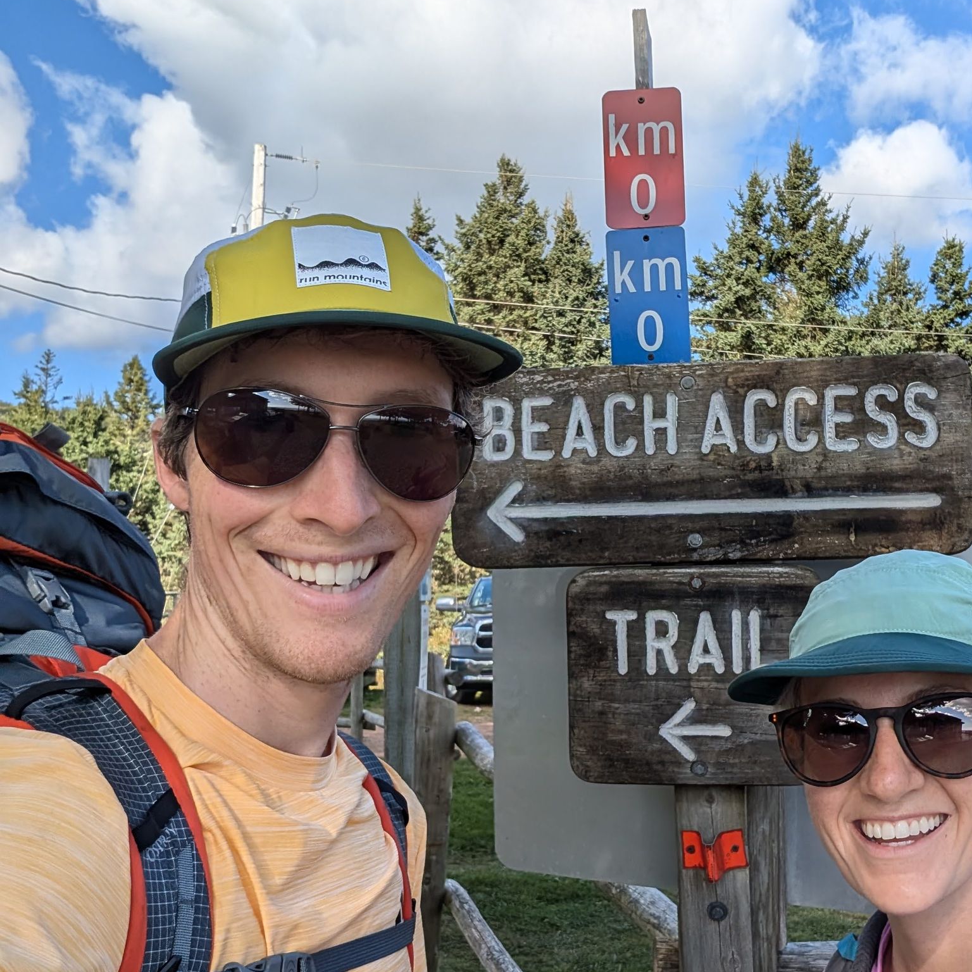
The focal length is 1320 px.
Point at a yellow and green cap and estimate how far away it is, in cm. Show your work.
Location: (323, 295)
Endpoints: (185, 288), (519, 352)
Size in pixels = √((519 - 185)² + (352 - 288)²) = 340 px
Real size ≈ 18.6 cm
Distance = focal length × real size / size in pixels = 1320 × 18.6 / 340 = 72.2 cm
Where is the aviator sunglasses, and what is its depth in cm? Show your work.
Location: (306, 433)
Endpoints: (195, 429), (471, 454)
Size in pixels = √((471 - 195)² + (454 - 429)²) = 277 px
Real size ≈ 15.5 cm
Distance = focal length × real size / size in pixels = 1320 × 15.5 / 277 = 73.9 cm
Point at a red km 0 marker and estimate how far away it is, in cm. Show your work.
Location: (643, 158)
Endpoints: (641, 90), (643, 227)
Size in pixels = √((643 - 641)² + (227 - 90)²) = 137 px
Real size ≈ 12.9 cm
Distance = focal length × real size / size in pixels = 1320 × 12.9 / 137 = 124.3 cm
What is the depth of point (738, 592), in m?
1.11
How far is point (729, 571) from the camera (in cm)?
110.7
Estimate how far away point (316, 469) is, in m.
0.74
